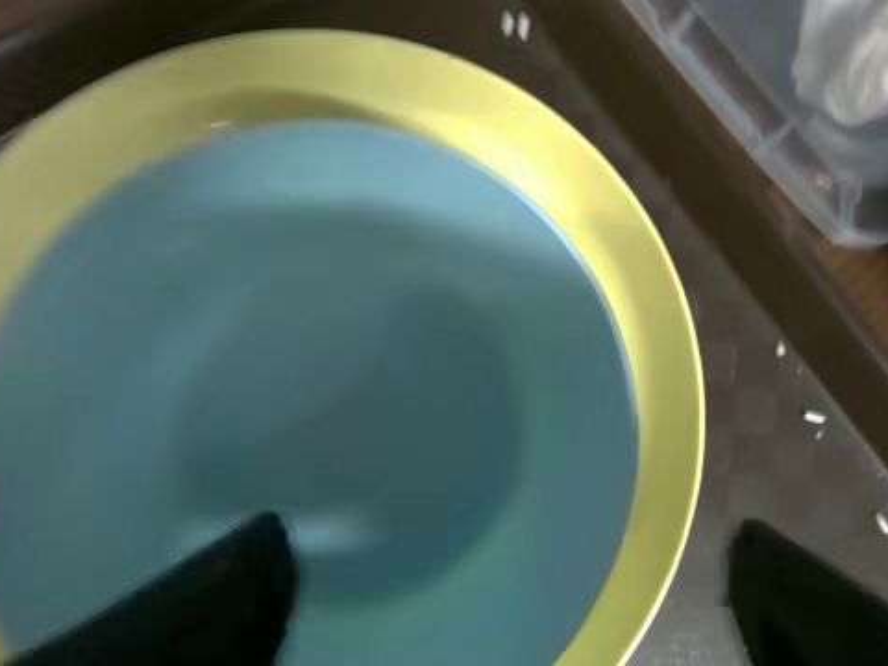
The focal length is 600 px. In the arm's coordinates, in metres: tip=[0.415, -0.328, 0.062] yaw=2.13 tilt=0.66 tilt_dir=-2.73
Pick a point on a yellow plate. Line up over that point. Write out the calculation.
Yellow plate: at (261, 76)
Going straight down, the gripper lands at: (479, 509)
Error right in the picture ≈ -0.059 m
Error up in the picture ≈ 0.106 m
Picture right, in the arm's axes = (cos(yaw), sin(yaw)) = (cos(2.13), sin(2.13)) = (-0.531, 0.848)
Picture up, in the arm's axes = (-sin(yaw), cos(yaw)) = (-0.848, -0.531)
Move = error right * picture right + error up * picture up = -0.059 * (-0.531, 0.848) + 0.106 * (-0.848, -0.531) = (-0.059, -0.106) m
Target = tip + move = (0.415, -0.328) + (-0.059, -0.106) = (0.356, -0.434) m
Length of the move = sqrt((-0.059)^2 + (-0.106)^2) = 0.121 m
Already lined up (within 0.02 m)? 0.121 >= 0.02, so no
